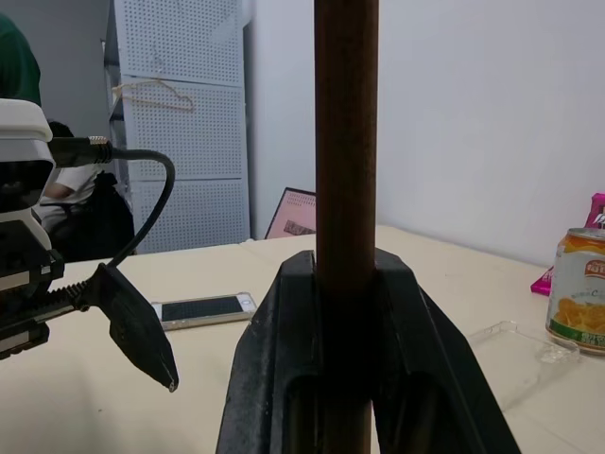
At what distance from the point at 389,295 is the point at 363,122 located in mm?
31

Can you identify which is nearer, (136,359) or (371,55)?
(371,55)

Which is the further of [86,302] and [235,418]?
[86,302]

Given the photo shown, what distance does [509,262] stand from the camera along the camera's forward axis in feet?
2.195

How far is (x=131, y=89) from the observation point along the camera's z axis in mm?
1175

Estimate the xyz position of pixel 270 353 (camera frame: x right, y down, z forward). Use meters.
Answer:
(-0.004, 0.021, 0.062)

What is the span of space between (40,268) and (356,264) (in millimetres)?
175

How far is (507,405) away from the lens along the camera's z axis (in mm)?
296

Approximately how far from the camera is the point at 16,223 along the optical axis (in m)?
0.178

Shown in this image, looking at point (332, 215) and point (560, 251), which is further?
point (560, 251)

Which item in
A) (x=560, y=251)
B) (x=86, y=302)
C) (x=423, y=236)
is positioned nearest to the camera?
(x=86, y=302)

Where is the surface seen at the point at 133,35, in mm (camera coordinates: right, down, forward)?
(-505, -587, 1149)

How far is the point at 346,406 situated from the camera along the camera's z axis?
7.5 centimetres

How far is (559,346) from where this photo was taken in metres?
0.378

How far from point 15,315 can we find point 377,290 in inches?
7.56

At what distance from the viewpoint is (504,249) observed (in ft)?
2.388

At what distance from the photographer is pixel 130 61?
1.158m

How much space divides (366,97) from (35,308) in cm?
20.2

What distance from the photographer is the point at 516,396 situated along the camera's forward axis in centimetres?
30.4

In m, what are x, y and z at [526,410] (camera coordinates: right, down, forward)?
(0.181, 0.146, 0.289)

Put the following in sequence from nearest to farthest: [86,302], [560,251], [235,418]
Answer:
1. [235,418]
2. [86,302]
3. [560,251]

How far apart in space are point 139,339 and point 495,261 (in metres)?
0.665
